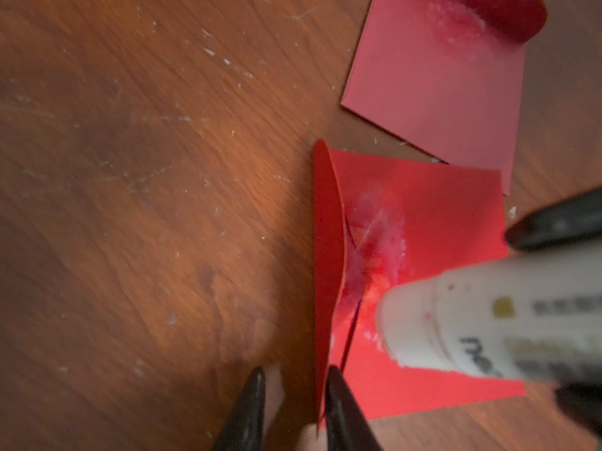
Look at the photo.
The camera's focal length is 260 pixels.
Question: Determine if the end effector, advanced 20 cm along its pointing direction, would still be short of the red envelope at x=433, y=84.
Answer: No.

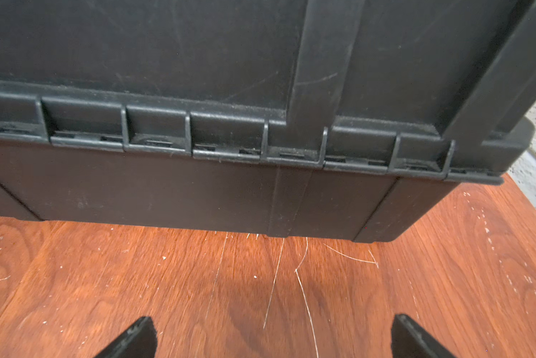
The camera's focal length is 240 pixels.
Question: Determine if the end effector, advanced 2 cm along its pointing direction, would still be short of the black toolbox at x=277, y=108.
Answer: Yes.

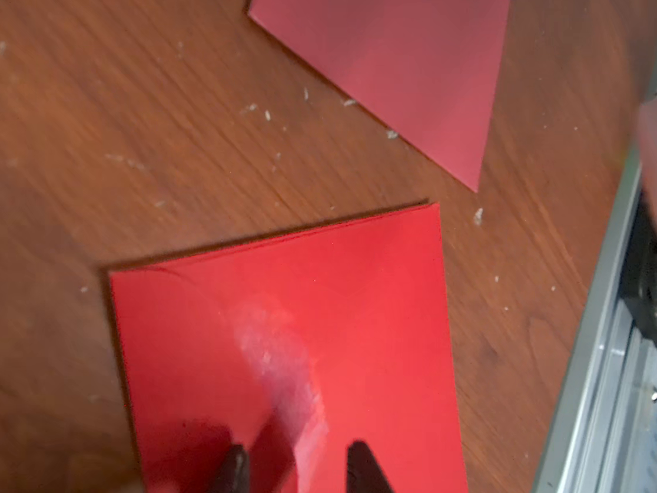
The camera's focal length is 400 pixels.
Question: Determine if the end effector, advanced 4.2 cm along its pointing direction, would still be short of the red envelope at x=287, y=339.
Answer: No.

